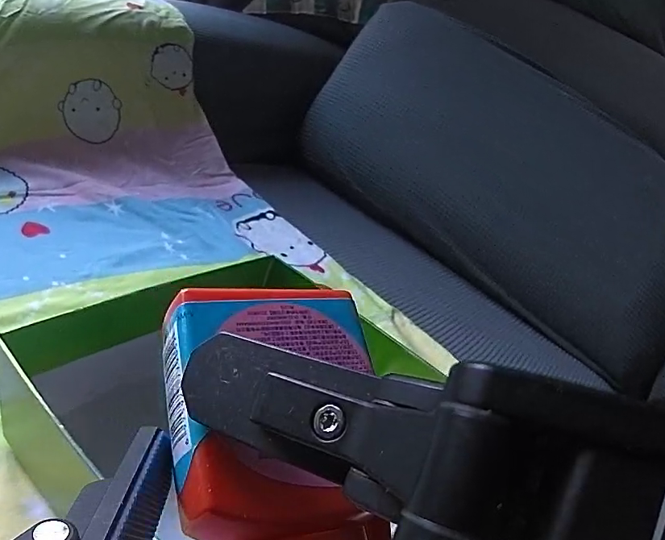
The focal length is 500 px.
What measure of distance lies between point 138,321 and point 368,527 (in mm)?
205

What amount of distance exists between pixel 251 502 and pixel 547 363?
55.8 cm

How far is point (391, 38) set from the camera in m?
0.76

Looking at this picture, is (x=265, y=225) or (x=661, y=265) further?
(x=661, y=265)

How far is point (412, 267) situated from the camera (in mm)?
639

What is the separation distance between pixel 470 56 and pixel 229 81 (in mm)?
377

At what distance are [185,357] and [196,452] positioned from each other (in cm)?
2.2

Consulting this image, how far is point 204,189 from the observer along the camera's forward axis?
1.878 feet

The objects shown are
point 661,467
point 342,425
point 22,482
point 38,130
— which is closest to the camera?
point 661,467

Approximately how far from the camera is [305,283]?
332mm

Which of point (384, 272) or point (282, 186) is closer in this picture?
point (384, 272)

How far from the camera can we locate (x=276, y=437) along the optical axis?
0.258ft

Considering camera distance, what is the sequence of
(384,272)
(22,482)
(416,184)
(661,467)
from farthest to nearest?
(416,184) > (384,272) > (22,482) > (661,467)

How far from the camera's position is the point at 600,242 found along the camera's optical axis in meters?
0.63

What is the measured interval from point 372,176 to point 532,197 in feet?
0.78

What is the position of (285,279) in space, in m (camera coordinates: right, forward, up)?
(-0.032, 0.340, -0.006)

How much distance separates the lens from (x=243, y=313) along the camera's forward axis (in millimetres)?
113

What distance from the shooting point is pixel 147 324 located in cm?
26.9

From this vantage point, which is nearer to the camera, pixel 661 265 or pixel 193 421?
pixel 193 421

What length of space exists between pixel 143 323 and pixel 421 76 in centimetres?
62.1

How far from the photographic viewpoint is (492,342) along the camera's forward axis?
1.812 ft

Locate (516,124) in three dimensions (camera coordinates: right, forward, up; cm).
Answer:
(27.5, 68.5, 21.8)

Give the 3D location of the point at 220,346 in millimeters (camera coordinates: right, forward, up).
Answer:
(-21, 93, -15)
